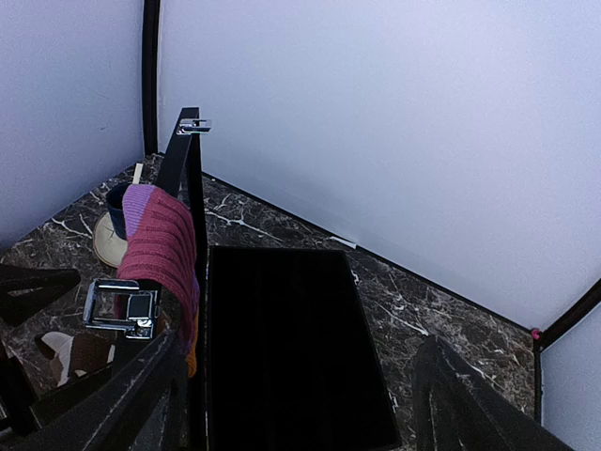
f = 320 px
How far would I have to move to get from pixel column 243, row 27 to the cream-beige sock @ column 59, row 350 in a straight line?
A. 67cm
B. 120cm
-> A. 67cm
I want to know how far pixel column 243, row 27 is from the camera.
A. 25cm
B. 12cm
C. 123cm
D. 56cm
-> D. 56cm
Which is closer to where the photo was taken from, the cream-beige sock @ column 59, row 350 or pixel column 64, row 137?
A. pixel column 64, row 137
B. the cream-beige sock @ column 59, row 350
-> B. the cream-beige sock @ column 59, row 350
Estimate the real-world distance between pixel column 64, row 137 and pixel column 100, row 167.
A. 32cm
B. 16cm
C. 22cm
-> B. 16cm
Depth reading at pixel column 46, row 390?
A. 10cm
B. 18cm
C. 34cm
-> C. 34cm
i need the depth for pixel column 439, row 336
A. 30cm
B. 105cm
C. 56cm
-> C. 56cm
